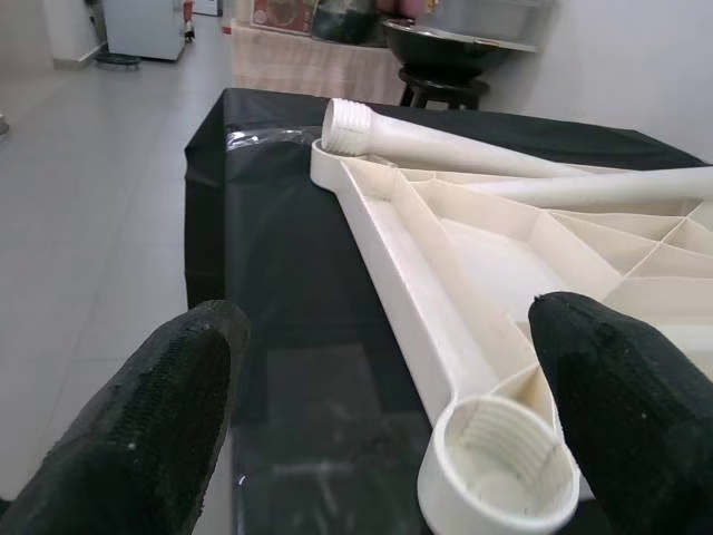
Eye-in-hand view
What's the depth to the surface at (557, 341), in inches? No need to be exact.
3 in from the camera.
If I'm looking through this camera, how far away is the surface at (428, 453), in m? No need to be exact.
Around 0.19 m.
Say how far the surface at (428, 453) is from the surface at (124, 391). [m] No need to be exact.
roughly 0.15 m
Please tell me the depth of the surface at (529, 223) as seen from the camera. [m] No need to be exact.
It's about 0.39 m away.
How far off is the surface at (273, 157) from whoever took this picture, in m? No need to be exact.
Around 0.46 m.
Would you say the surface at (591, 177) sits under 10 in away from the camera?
Nope
